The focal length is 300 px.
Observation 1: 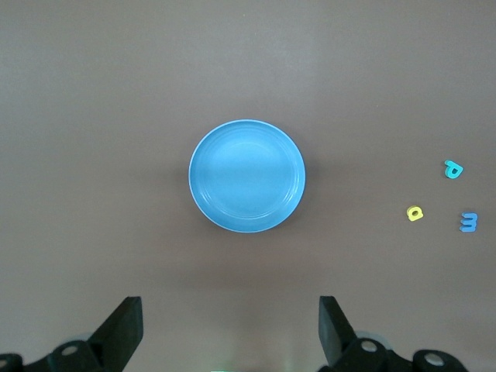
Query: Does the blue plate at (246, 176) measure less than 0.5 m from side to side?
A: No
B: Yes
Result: B
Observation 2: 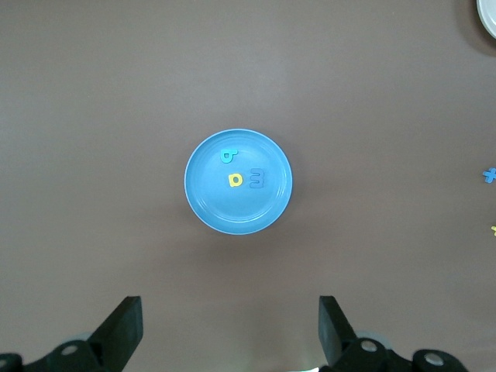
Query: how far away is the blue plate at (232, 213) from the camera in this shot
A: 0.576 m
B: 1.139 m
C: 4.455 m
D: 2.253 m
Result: A
